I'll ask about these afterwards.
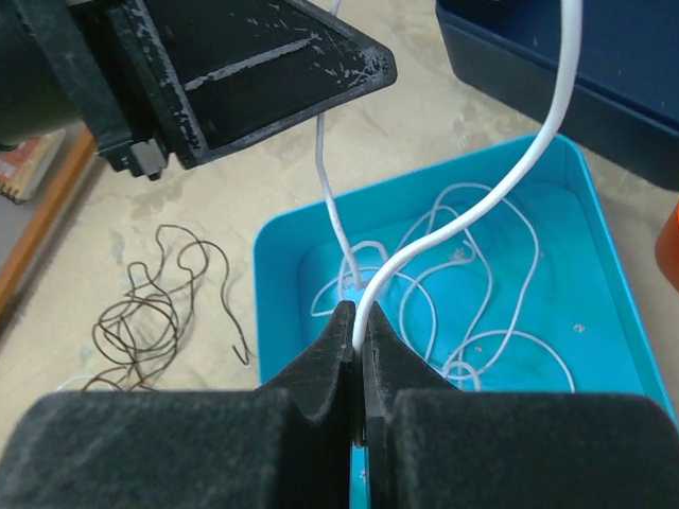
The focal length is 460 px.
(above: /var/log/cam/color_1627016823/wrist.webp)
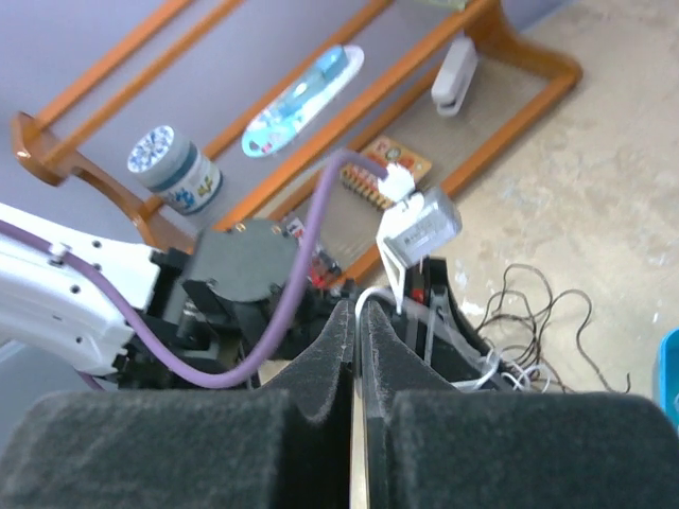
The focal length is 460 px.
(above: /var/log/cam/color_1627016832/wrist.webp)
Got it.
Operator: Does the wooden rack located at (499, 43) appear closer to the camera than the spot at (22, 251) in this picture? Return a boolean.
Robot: false
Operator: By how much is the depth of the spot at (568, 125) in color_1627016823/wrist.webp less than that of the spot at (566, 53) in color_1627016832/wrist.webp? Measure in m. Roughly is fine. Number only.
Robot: 0.32
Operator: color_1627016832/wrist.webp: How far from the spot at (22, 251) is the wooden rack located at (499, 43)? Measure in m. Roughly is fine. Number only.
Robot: 0.57
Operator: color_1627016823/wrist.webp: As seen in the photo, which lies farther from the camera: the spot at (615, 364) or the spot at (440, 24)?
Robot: spot at (440, 24)
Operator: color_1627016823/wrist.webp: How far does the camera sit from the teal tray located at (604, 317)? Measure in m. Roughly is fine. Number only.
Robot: 0.23
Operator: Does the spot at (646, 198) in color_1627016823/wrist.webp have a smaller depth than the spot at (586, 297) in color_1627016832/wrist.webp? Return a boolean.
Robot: true
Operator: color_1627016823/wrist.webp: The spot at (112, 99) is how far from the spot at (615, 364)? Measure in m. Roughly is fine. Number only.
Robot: 0.24
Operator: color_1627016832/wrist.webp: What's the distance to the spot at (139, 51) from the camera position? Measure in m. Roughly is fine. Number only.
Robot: 0.44
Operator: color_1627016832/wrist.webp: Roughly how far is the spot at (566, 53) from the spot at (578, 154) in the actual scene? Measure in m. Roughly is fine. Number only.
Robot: 0.17
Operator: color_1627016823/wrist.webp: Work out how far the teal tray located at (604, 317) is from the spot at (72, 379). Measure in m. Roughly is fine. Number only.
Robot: 0.40
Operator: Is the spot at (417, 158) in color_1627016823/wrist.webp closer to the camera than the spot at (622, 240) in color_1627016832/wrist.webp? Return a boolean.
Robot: true
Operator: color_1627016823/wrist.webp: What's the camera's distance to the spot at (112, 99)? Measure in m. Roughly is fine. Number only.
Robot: 0.13
